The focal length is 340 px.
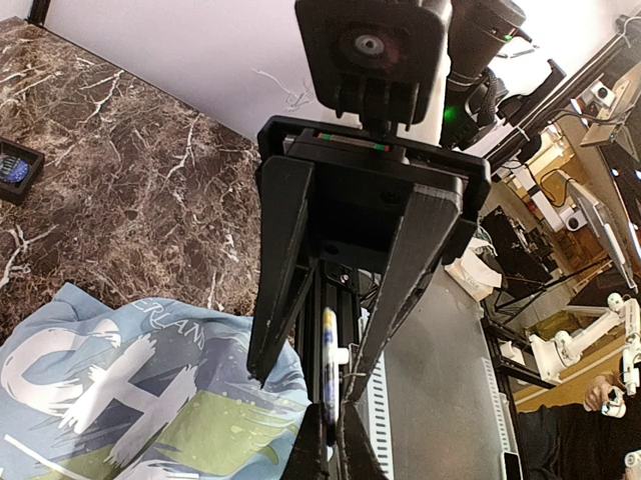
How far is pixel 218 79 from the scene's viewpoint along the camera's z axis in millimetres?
590

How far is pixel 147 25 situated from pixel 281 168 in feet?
2.01

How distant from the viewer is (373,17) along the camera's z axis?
0.243ft

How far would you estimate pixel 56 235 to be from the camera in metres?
0.29

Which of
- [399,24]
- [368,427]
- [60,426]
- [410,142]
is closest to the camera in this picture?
[399,24]

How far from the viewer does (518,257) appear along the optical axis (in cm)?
323.7

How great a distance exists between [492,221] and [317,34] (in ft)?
13.48

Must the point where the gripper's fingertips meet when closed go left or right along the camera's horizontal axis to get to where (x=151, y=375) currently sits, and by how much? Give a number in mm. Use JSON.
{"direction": "left", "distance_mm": 131}

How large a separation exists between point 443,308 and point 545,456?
550 millimetres

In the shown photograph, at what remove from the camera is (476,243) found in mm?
795

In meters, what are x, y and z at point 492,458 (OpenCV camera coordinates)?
(0.332, 0.412, 0.491)

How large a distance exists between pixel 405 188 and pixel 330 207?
44 millimetres

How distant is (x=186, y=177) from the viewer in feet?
1.52

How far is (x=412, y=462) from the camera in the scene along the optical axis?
1.285 feet

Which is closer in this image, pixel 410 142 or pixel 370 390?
pixel 410 142

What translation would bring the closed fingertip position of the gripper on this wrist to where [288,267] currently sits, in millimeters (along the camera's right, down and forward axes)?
(-11, -44, 26)

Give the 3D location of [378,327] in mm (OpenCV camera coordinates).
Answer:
(20, 29, 107)

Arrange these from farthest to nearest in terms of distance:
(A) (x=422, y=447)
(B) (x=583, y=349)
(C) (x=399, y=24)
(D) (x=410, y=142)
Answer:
(B) (x=583, y=349) → (A) (x=422, y=447) → (D) (x=410, y=142) → (C) (x=399, y=24)

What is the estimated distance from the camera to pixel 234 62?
1.865ft

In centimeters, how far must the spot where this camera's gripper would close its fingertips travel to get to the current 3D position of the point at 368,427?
36.0

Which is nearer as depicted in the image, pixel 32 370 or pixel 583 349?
pixel 32 370

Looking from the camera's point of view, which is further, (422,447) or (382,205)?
(422,447)

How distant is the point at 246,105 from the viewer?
0.63 metres

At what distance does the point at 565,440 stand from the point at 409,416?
2.131 ft

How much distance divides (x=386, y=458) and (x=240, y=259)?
32.4 centimetres

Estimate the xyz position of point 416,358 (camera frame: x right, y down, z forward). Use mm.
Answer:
(170, 201, 535)

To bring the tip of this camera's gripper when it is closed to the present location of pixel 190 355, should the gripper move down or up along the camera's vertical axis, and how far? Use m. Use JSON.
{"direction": "down", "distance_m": 0.036}
